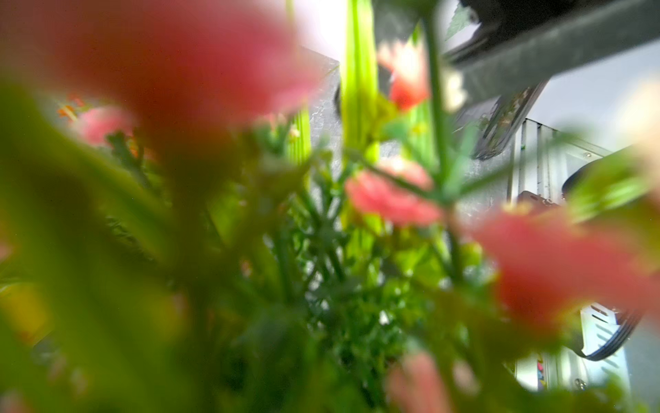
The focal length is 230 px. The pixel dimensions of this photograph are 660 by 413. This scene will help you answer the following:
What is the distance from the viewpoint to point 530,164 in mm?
401

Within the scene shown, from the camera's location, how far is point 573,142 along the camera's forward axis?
17.67 inches

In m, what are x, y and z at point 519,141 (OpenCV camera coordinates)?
(0.352, -0.109, 0.435)

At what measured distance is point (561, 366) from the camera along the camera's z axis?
0.227m

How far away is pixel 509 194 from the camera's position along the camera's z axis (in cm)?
35.2

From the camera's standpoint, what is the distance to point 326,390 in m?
0.061

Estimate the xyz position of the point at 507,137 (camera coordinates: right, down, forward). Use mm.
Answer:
(282, -100, 373)

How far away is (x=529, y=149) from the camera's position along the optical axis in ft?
1.396

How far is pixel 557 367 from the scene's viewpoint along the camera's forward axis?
22.6 cm

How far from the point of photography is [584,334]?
247 mm

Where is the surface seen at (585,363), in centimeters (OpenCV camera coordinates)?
(25.4, 15.0, 23.1)

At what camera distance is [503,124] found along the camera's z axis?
35.4 centimetres
